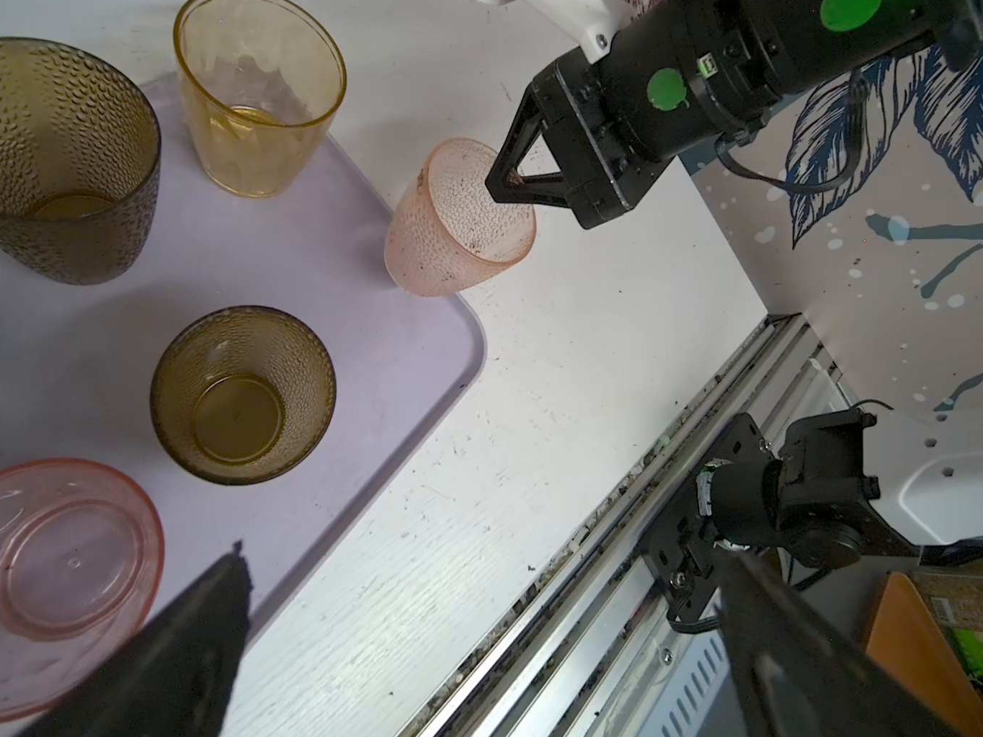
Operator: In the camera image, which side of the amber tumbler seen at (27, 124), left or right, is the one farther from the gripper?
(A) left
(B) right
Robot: A
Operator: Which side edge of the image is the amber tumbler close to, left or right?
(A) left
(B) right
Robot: A
